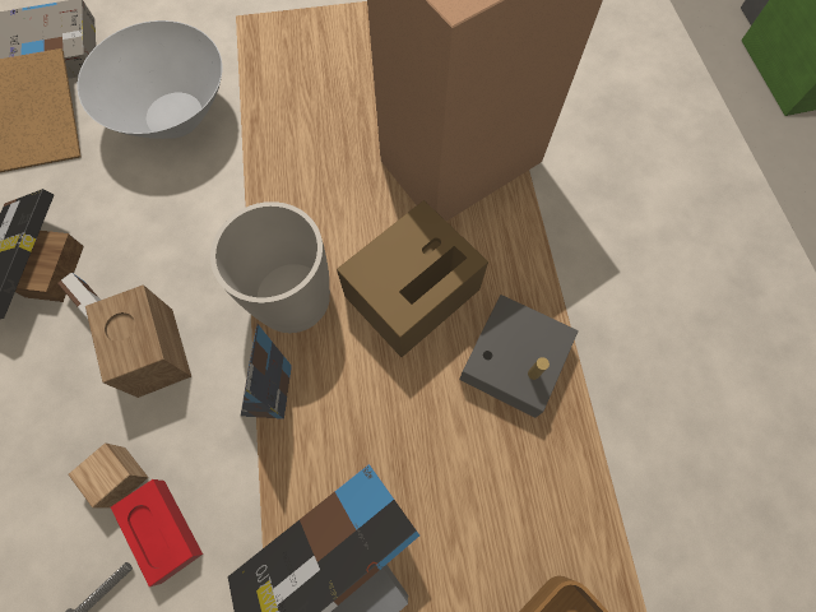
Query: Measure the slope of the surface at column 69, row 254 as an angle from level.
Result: About 90°
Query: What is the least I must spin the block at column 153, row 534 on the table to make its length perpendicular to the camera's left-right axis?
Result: About 35°
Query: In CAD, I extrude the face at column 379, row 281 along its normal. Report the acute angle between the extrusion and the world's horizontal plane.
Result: About 90°
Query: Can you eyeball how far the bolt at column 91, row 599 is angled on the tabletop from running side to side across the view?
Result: About 45°
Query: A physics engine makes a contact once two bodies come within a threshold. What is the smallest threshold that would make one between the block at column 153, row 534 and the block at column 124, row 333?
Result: About 7.6 centimeters
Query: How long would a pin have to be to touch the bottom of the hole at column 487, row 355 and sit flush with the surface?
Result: About 1.0 centimeters
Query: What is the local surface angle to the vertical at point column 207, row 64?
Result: About 34°
